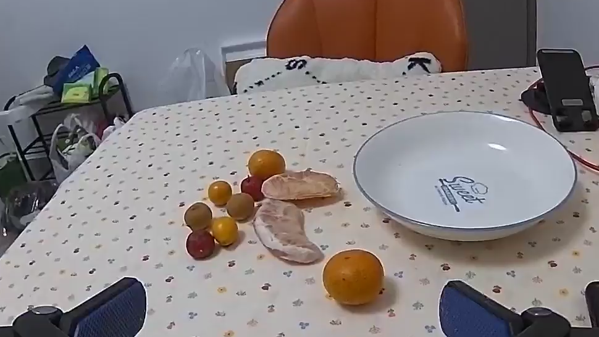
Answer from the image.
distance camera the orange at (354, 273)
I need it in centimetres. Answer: 30.8 cm
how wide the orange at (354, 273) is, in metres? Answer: 0.043 m
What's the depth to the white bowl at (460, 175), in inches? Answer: 17.0 in
